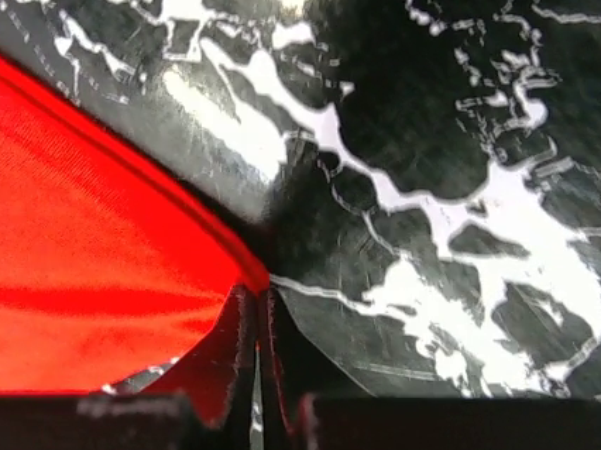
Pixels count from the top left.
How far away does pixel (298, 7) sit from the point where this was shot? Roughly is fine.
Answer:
About 95 millimeters
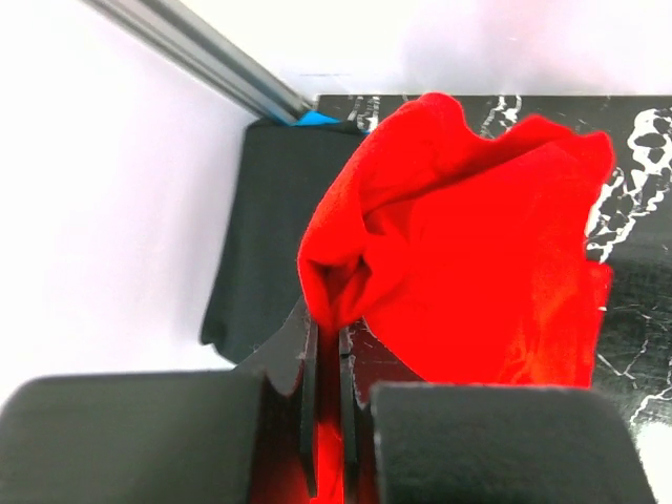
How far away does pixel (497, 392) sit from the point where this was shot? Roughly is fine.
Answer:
About 33 millimeters
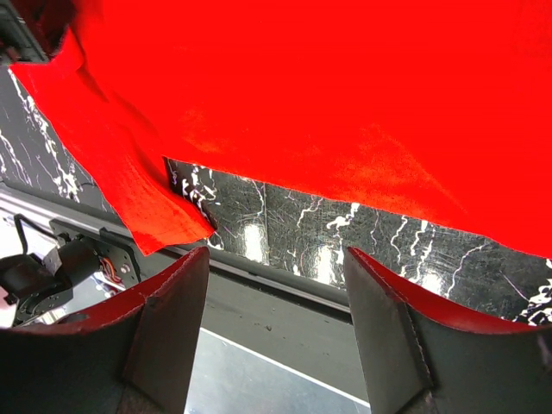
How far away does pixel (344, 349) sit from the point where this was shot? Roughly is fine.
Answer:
About 371 millimeters
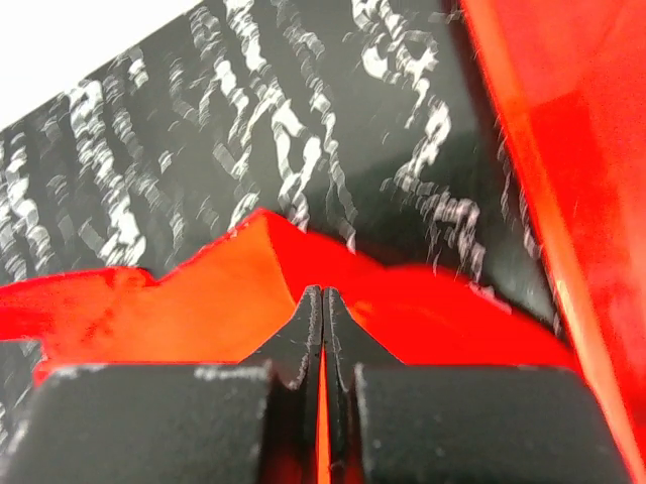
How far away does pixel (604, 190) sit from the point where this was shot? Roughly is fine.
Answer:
About 266 millimeters
